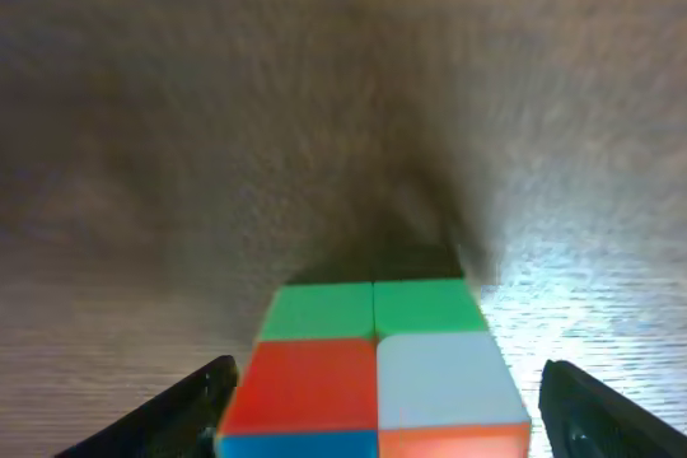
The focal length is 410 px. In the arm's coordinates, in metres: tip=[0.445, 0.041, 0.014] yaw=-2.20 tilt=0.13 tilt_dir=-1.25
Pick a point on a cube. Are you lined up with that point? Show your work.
Cube: at (373, 369)
Where the gripper would land: (390, 328)
Offset right in the picture ≈ -0.005 m
Offset up in the picture ≈ 0.015 m (measured parallel to the ground, though from here the point appears below the landing spot)
Picture right, in the arm's axes = (cos(yaw), sin(yaw)) = (cos(-2.20), sin(-2.20)) = (-0.589, -0.808)
Picture up, in the arm's axes = (-sin(yaw), cos(yaw)) = (0.808, -0.589)
Move = offset right × picture right + offset up × picture up = -0.005 × (-0.589, -0.808) + 0.015 × (0.808, -0.589) = (0.015, -0.005) m
Target = tip + move = (0.445, 0.041) + (0.015, -0.005) = (0.460, 0.036) m
Distance to move = √(0.015² + (-0.005)²) = 0.016 m
Lined up (within 0.02 m)? 0.016 < 0.02, so yes
